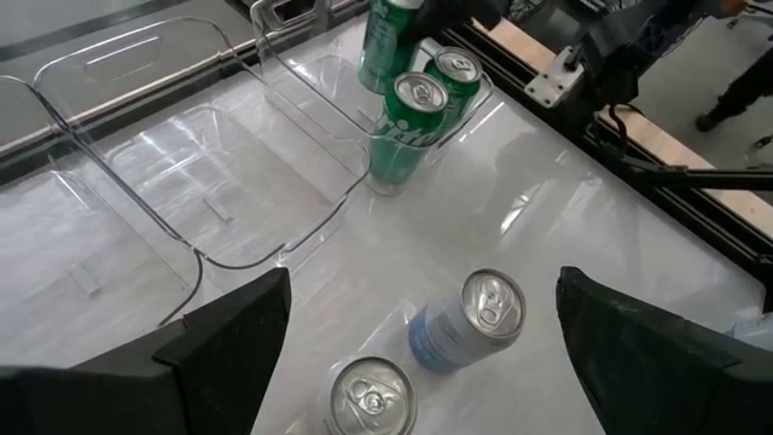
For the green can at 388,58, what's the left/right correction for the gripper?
left: 0.5 inches

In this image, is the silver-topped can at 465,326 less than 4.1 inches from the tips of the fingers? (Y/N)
N

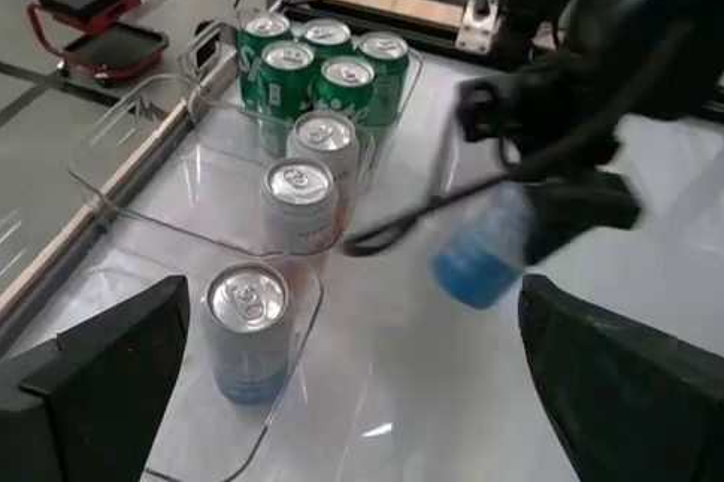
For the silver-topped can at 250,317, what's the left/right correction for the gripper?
left: 2.0 inches

